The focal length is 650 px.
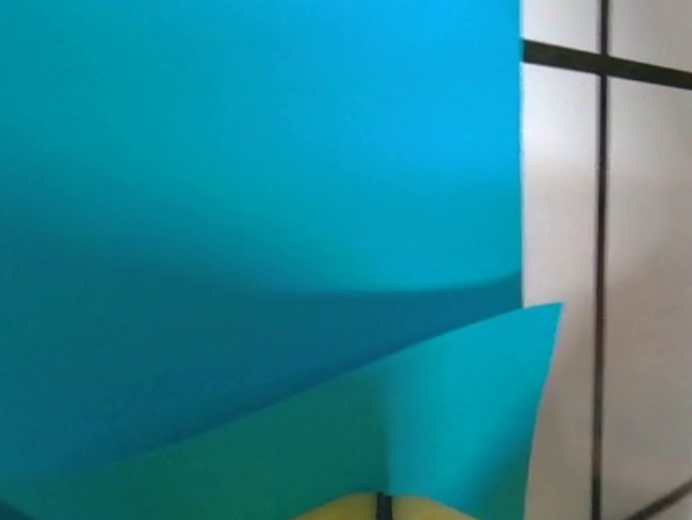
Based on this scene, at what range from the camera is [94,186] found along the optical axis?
0.073m

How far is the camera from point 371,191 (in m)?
0.095

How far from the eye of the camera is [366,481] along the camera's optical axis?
0.095 meters

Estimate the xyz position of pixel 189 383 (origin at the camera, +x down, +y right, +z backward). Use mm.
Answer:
(15, -19, -79)

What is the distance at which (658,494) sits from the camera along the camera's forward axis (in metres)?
0.150

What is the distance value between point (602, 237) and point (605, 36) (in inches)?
1.54

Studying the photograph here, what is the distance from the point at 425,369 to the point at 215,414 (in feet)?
0.119

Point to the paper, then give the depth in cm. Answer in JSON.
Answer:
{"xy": [182, 140], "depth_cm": 7.8}

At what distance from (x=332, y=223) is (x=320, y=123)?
1.4 centimetres

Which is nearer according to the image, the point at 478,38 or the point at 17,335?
the point at 17,335

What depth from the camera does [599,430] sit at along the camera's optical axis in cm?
13.3

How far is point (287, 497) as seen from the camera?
0.283ft

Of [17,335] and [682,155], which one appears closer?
[17,335]

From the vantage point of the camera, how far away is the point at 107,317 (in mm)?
74

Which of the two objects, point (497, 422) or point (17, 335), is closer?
point (17, 335)

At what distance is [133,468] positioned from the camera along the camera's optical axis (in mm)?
76

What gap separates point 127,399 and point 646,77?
0.395 ft

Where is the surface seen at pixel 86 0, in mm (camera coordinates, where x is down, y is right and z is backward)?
(-27, -28, -71)
